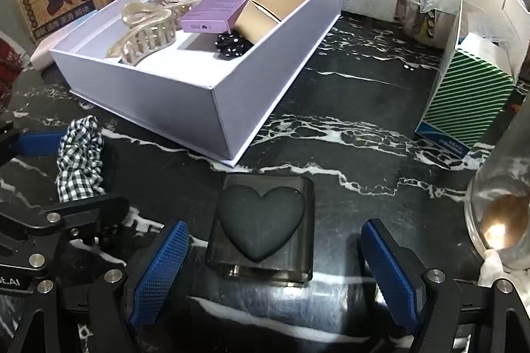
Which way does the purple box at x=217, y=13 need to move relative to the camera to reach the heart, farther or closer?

closer

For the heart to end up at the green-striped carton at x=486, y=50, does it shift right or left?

right

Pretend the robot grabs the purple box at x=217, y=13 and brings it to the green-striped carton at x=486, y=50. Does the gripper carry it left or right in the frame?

right

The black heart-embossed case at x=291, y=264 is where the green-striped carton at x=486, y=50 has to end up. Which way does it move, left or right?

left

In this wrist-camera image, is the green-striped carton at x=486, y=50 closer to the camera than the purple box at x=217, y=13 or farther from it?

closer

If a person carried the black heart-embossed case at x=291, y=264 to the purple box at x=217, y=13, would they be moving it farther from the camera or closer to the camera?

farther

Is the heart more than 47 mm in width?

no

